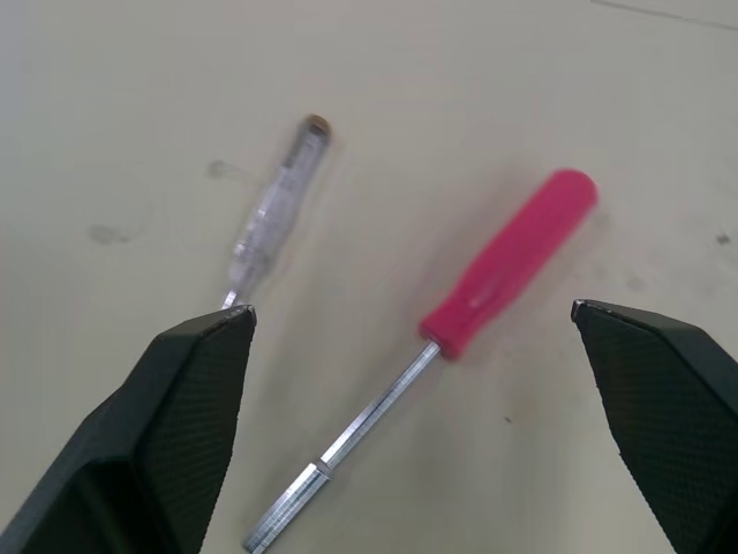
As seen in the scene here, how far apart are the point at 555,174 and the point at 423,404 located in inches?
3.97

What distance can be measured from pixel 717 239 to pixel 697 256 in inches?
0.49

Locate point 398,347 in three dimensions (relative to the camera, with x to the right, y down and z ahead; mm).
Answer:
(11, 25, 163)

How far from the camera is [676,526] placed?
0.226ft

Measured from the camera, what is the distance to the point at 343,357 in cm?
16.3

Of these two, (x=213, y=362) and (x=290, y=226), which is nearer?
(x=213, y=362)

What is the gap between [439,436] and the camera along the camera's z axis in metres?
0.148

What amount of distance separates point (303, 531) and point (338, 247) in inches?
3.89

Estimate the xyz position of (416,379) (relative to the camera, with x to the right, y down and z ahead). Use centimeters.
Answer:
(1.7, 3.5, 15.8)

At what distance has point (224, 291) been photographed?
0.173m

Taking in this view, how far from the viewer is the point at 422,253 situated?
0.176 metres

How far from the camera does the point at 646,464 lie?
2.99 inches

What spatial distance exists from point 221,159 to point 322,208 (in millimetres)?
52

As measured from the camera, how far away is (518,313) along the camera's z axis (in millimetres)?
163

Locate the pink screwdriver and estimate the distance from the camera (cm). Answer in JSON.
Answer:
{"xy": [507, 271], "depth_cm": 15.6}

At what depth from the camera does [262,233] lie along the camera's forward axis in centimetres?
18.0

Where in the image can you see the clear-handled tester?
(275,202)

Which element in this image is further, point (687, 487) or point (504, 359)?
point (504, 359)
